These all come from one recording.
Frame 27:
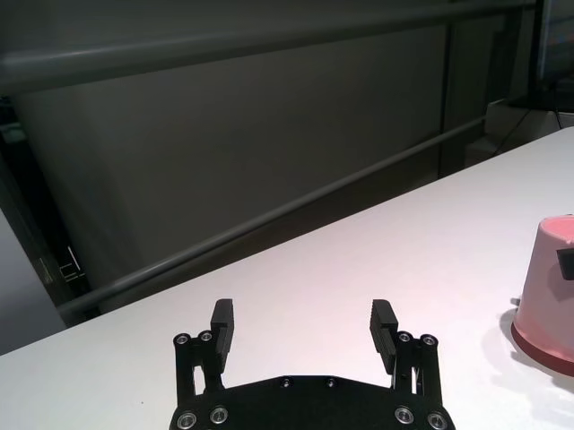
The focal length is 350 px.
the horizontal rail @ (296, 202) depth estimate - 81.1 cm
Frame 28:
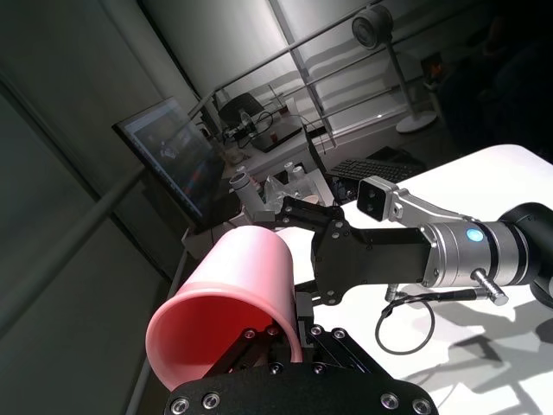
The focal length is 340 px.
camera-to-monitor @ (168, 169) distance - 99.8 cm
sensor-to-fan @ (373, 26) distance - 224.1 cm
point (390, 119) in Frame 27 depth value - 122.0 cm
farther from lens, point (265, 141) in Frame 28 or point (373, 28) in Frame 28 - point (373, 28) in Frame 28
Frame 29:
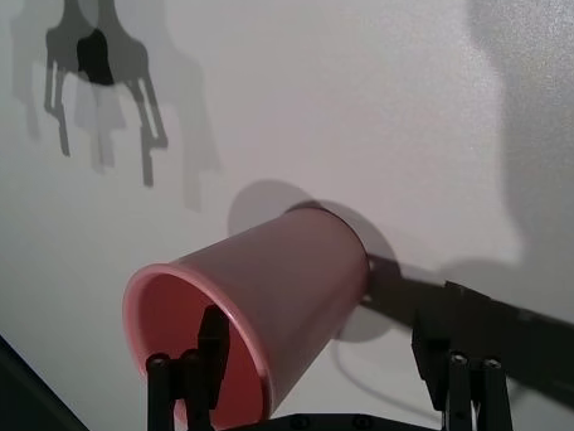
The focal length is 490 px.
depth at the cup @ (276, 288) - 16.2 cm
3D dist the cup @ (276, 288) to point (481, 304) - 8.3 cm
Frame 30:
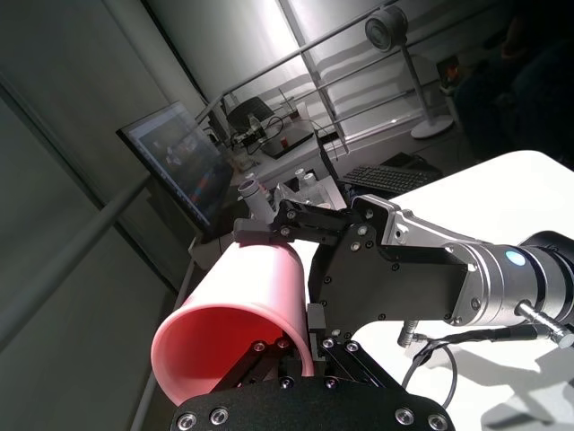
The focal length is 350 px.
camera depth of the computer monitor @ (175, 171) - 101.5 cm
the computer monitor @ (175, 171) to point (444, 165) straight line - 186.6 cm
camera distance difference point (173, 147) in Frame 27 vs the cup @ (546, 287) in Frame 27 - 54.9 cm
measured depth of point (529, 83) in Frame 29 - 15.3 cm
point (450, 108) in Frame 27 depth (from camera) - 141.8 cm
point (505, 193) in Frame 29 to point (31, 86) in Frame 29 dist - 30.5 cm
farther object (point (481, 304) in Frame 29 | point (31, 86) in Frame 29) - point (31, 86) in Frame 29
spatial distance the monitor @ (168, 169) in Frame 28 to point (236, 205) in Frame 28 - 34.7 cm
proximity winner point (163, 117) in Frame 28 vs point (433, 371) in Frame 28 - point (433, 371) in Frame 28
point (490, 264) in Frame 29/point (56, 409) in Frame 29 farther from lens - point (56, 409) in Frame 29
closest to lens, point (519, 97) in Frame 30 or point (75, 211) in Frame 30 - point (75, 211) in Frame 30
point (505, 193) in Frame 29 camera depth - 17.0 cm
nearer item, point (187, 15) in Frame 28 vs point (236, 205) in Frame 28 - point (236, 205) in Frame 28
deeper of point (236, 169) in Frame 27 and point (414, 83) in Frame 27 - point (414, 83) in Frame 27
